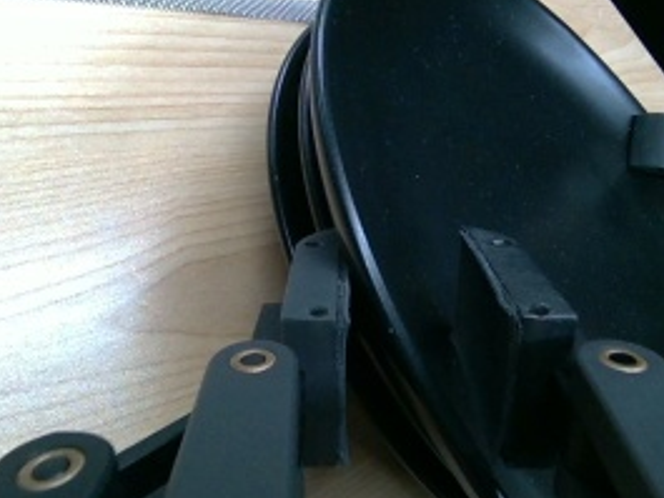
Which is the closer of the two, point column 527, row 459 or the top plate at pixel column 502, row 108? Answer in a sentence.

The nearer one is point column 527, row 459.

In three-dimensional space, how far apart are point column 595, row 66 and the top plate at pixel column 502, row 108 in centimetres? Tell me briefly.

Just about 5.5 centimetres.

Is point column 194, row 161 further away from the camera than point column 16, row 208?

yes

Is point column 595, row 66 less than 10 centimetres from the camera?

no

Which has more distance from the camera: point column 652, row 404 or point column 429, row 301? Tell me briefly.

Point column 429, row 301, by depth.

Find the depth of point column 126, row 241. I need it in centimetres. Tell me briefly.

Around 13.6 centimetres.

